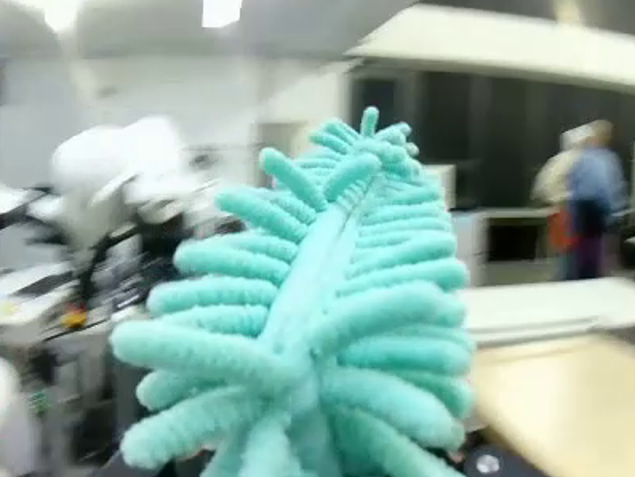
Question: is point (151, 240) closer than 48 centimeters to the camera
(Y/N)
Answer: N

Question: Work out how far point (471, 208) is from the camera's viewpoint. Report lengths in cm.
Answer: 767.9

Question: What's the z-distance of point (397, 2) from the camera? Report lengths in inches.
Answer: 164.0

